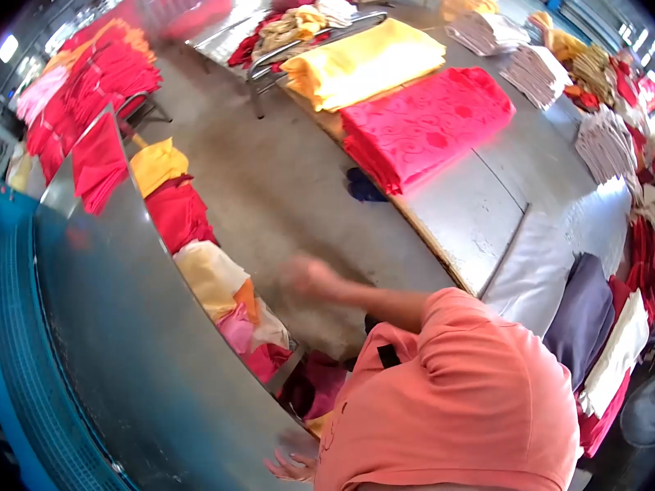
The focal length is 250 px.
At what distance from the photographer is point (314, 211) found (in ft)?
4.609

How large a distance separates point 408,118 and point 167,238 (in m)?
1.115

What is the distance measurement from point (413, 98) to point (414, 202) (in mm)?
407

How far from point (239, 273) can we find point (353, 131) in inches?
30.78

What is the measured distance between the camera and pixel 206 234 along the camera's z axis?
44.61 inches

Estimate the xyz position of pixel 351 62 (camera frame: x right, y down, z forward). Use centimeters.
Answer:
(7.5, -59.0, 65.3)

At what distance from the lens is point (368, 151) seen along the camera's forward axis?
2.211 ft

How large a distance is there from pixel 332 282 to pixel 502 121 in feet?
2.821

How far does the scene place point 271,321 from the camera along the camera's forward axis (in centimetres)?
112.3

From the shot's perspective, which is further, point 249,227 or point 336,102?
point 249,227

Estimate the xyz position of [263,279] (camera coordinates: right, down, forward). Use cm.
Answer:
(-35.8, 19.2, 137.6)

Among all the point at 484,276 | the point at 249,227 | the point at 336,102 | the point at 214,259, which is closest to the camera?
the point at 484,276

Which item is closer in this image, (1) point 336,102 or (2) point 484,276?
(2) point 484,276

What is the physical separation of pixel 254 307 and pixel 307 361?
13.94 inches

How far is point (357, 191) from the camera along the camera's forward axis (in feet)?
4.634

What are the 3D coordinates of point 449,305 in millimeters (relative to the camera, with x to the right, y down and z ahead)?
(155, 76, 289)

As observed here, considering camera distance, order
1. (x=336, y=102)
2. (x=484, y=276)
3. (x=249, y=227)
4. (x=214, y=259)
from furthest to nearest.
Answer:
(x=249, y=227) > (x=214, y=259) > (x=336, y=102) > (x=484, y=276)

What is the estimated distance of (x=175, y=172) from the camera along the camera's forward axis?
46.93 inches

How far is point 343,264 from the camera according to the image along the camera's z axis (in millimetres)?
1350

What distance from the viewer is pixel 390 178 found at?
65.6 cm

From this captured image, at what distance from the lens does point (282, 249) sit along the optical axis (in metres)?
1.397

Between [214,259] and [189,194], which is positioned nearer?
[214,259]

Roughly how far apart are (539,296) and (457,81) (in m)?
0.843
